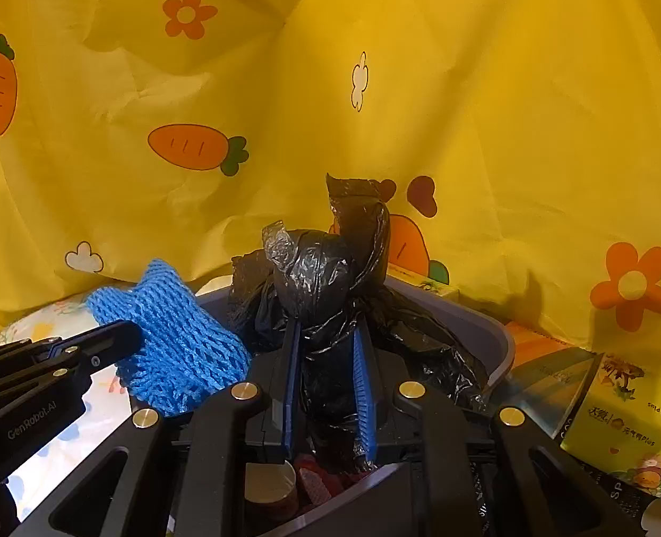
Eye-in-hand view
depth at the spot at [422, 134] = 12.1 in
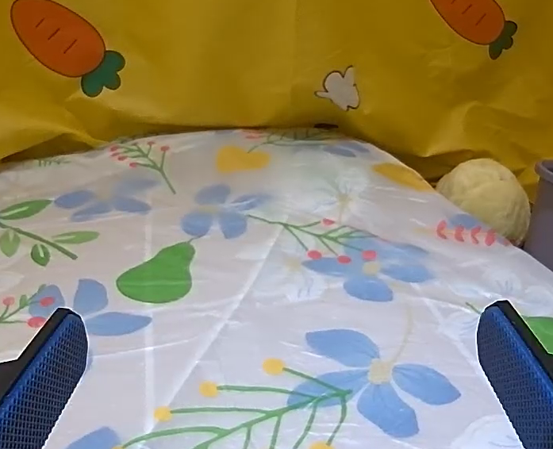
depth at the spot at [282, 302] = 13.7 in
